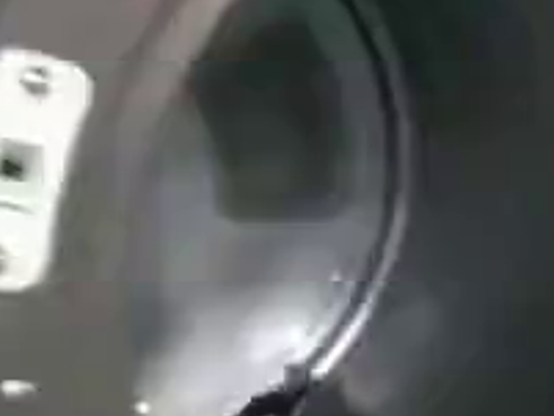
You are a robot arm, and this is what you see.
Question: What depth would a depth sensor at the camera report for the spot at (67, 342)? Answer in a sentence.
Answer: The camera is separated from the spot at (67, 342) by 364 mm.

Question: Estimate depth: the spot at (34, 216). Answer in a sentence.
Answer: The spot at (34, 216) has a depth from the camera of 350 mm.

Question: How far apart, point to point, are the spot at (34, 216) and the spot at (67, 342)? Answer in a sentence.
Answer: From the spot at (34, 216) to the spot at (67, 342) it is 49 mm.

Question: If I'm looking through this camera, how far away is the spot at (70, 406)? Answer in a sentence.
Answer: The depth at the spot at (70, 406) is 368 mm.

